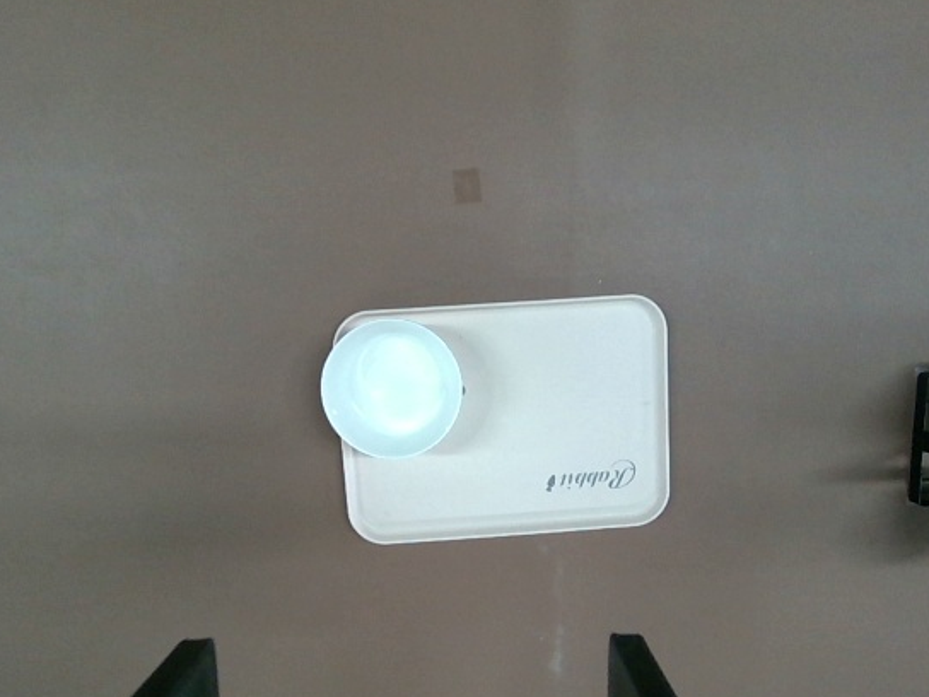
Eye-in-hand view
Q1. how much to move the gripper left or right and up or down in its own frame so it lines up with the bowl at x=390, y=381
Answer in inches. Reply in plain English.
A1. The sideways and vertical offset from the gripper's axis to the bowl at x=390, y=381 is 2.0 in left and 1.6 in up.

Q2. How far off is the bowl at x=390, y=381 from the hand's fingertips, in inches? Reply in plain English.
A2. The Euclidean distance from the gripper fingertips to the bowl at x=390, y=381 is 17.3 in.

